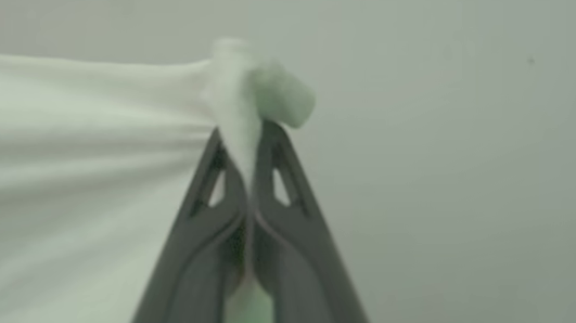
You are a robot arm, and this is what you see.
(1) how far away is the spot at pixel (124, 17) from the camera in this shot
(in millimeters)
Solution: 249 millimeters
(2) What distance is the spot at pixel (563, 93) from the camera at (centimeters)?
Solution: 29.6 centimeters
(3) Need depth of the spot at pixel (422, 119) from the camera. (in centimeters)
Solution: 28.7 centimeters
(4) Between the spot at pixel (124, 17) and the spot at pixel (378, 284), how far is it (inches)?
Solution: 7.8 inches
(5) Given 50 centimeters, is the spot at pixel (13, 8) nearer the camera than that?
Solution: Yes
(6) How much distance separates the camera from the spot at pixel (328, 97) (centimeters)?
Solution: 27.5 centimeters
